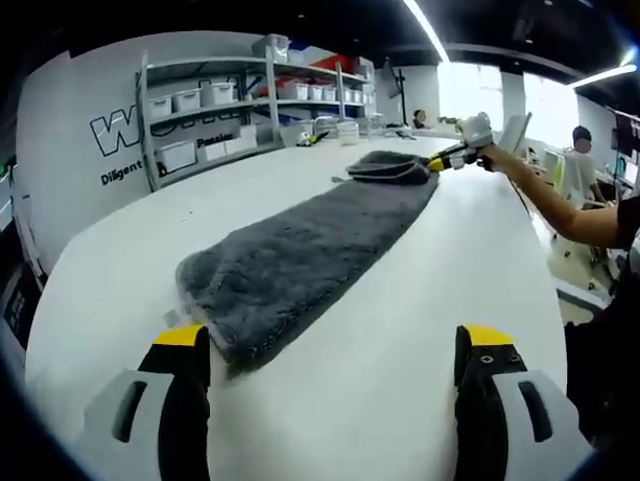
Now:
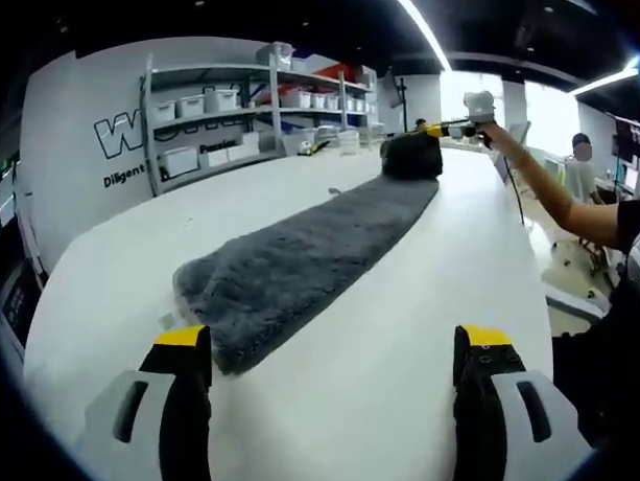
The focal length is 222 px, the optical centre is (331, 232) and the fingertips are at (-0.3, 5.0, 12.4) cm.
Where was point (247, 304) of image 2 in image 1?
[257, 297]
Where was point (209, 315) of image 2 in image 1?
[217, 310]
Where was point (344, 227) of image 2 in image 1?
[351, 215]
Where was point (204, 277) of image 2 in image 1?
[209, 271]
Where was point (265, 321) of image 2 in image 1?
[278, 314]
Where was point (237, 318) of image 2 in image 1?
[247, 312]
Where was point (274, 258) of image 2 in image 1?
[281, 249]
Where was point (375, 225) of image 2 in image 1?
[383, 213]
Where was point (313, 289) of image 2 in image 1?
[325, 279]
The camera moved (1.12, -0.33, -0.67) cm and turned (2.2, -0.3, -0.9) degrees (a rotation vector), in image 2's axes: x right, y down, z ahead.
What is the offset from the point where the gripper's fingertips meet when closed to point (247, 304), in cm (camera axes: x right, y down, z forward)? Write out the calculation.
Match in image 1: (257, 297)
Lens distortion: small
Corrected for the turn = (257, 297) rotated by (-2.2, 0.3, 0.9) degrees = (256, 305)
Shift in x = 256 - 247 = 9 px, too small to triangulate
Depth ≈ 17.0 cm
Right of the camera ≈ -7.0 cm
Down from the camera ≈ 6.0 cm
From the fingertips = (right, down, depth) - fingertips = (-7.0, 6.0, 17.0) - (-0.3, 5.0, 12.4) = (-6.7, 1.0, 4.6) cm
If I closed now, would that point be between the fingertips? no
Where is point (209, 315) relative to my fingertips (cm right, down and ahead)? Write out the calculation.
Match in image 1: (217, 310)
Lens distortion: too large to triangulate
Depth ≈ 14.4 cm
Right of the camera ≈ -9.4 cm
Down from the camera ≈ 6.3 cm
From the fingertips = (right, down, depth) - fingertips = (-9.4, 6.3, 14.4) - (-0.3, 5.0, 12.4) = (-9.1, 1.3, 2.0) cm
If I closed now, would that point be between the fingertips? no
